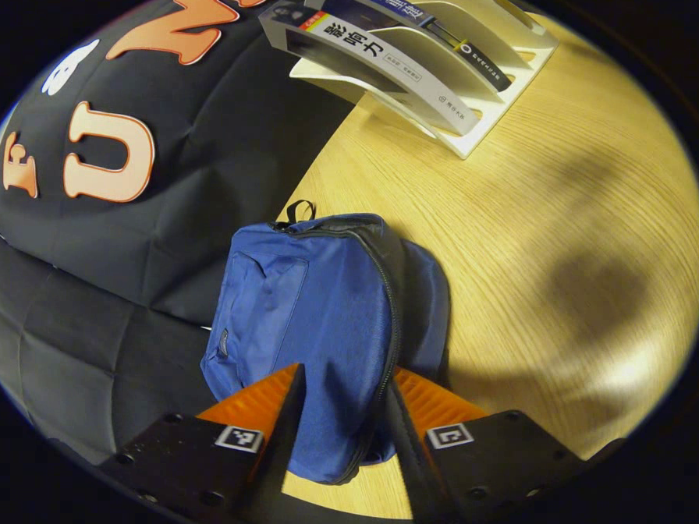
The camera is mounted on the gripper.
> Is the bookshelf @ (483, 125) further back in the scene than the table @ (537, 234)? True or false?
true
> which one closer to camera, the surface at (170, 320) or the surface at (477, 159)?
the surface at (477, 159)
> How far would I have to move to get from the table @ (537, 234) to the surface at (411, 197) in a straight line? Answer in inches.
roughly 6.0 inches
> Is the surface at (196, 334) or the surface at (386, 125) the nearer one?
the surface at (386, 125)
